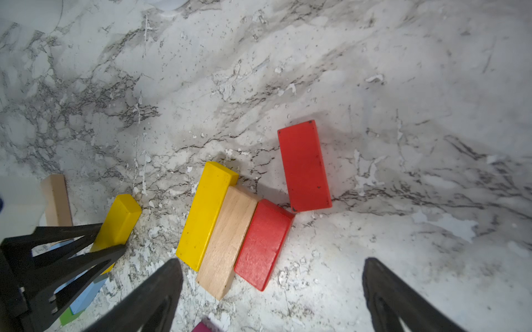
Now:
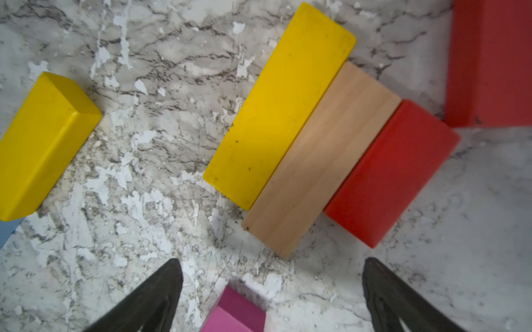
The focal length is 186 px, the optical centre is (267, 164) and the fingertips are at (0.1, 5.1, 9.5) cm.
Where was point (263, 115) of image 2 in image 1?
[197, 217]
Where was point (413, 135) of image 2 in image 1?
[266, 221]
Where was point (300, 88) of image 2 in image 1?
[211, 202]
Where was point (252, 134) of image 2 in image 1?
[194, 228]
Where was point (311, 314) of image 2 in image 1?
out of view
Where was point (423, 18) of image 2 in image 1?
[271, 150]
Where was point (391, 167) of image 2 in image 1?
[259, 240]
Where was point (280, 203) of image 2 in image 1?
[211, 266]
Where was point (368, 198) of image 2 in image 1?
[252, 259]
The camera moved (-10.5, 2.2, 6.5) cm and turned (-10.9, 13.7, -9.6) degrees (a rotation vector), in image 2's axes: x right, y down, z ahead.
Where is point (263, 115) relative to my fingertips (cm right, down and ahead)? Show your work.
In image 1: (197, 217)
Lens distortion: small
Without the rotation = (197, 217) rotated by (10.9, -13.7, 9.6) degrees = (137, 167)
Shift in x = 137 - 263 = -126 px
Pixels from centre = 137 - 267 = -130 px
Depth = (focal length * move right - pixels from centre * move ahead) / shift = (186 * (-10.5) - (-130) * 6.5) / (-126) = (-1953 - (-845)) / (-126) = -1108 / (-126) = 8.8 cm
Right of the camera = (x - centre x) * depth / focal length = (263 - 267) * 8.8 / 186 = -0.2 cm
Down from the camera = (y - centre y) * depth / focal length = (115 - 164) * 8.8 / 186 = -2.3 cm
Offset = (right, down, depth) - fingertips = (-0.2, -2.3, 8.8) - (0.1, 5.1, 9.5) = (-0.3, -7.4, -0.7) cm
Between the fingers? no
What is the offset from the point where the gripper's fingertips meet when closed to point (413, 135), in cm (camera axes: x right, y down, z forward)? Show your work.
In image 1: (266, 221)
Lens distortion: small
Without the rotation = (266, 221) rotated by (10.9, -13.7, 9.6) degrees = (215, 181)
Shift in x = 215 - 413 = -198 px
Pixels from centre = 215 - 267 = -52 px
Depth = (focal length * move right - pixels from centre * move ahead) / shift = (186 * (-10.5) - (-52) * 6.5) / (-198) = (-1953 - (-338)) / (-198) = -1615 / (-198) = 8.2 cm
Right of the camera = (x - centre x) * depth / focal length = (413 - 267) * 8.2 / 186 = 6.4 cm
Down from the camera = (y - centre y) * depth / focal length = (135 - 164) * 8.2 / 186 = -1.3 cm
Offset = (right, down, depth) - fingertips = (6.4, -1.3, 8.2) - (0.1, 5.1, 9.5) = (6.3, -6.4, -1.3) cm
Between the fingers? no
